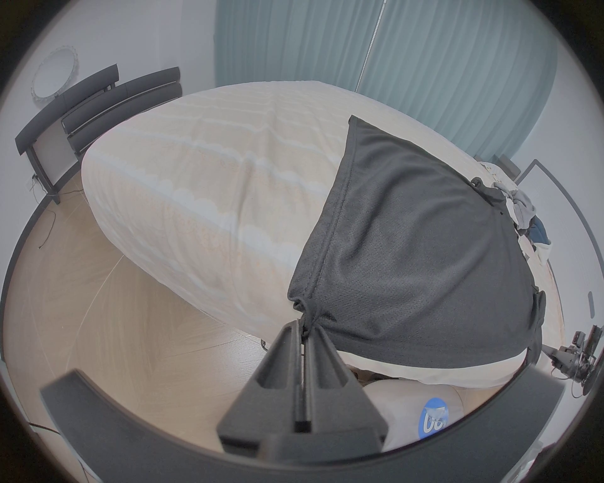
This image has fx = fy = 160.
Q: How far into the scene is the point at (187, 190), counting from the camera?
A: about 127 mm
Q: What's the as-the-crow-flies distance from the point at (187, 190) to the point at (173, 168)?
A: about 46 mm
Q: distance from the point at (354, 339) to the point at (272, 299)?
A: about 66 mm
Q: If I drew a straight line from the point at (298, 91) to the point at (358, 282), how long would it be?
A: about 710 mm
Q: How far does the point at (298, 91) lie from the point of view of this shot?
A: about 482 mm
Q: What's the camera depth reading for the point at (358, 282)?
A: about 105 mm
